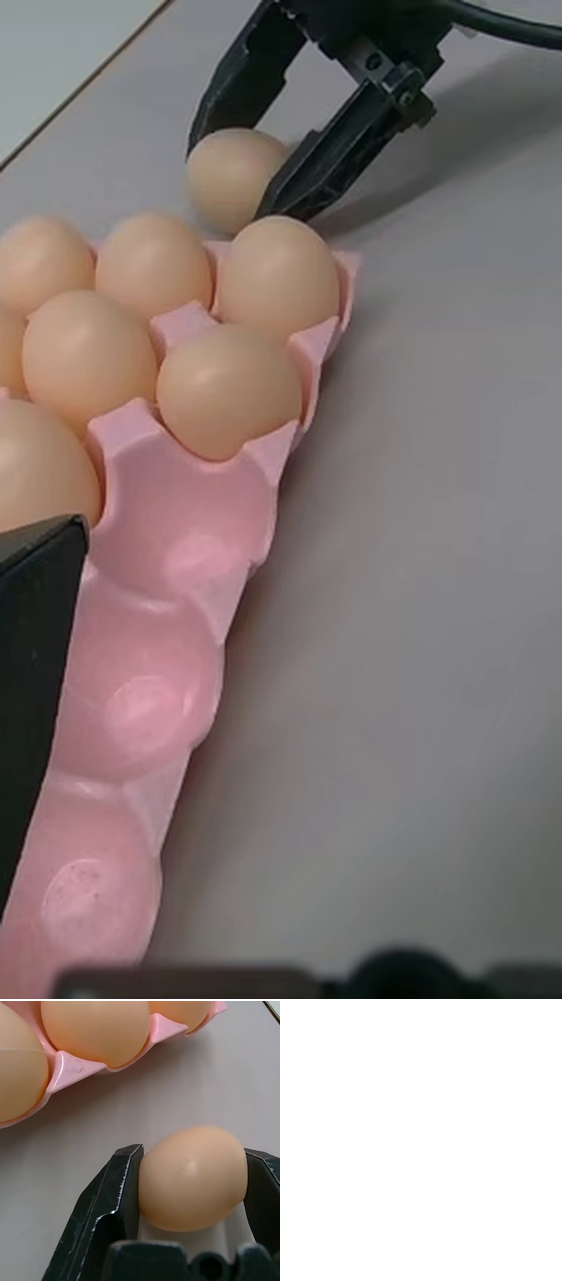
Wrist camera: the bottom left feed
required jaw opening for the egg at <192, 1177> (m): 0.039
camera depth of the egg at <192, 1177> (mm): 75
